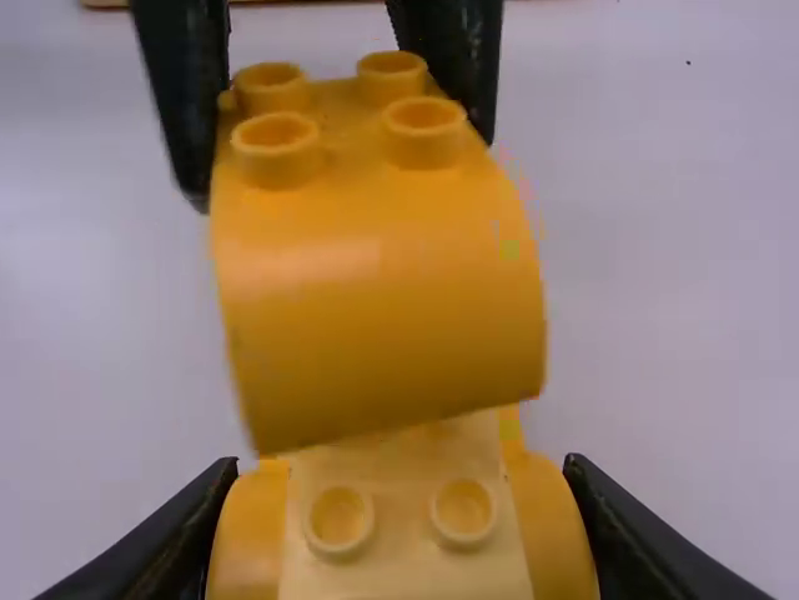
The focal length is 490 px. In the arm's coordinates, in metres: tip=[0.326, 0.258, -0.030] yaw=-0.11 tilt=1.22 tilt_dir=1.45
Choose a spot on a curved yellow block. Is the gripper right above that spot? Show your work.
Curved yellow block: at (376, 314)
Spot straight below the gripper: (404, 485)
Gap right in the picture ≈ -0.004 m
Gap up in the picture ≈ -0.006 m (measured in the arm's xy plane; from this camera angle, the point appears above the landing spot)
Picture right, in the arm's axes = (cos(yaw), sin(yaw)) = (cos(-0.11), sin(-0.11)) = (0.994, -0.110)
Picture up, in the arm's axes = (-sin(yaw), cos(yaw)) = (0.110, 0.994)
Move = gap right · picture right + gap up · picture up = -0.004 · (0.994, -0.110) + (-0.006) · (0.110, 0.994) = (-0.005, -0.006) m
Goal = tip + move = (0.326, 0.258) + (-0.005, -0.006) = (0.321, 0.252) m
Length of the move = √((-0.005)² + (-0.006)²) = 0.008 m
Lined up (within 0.02 m)? 0.008 < 0.02, so yes
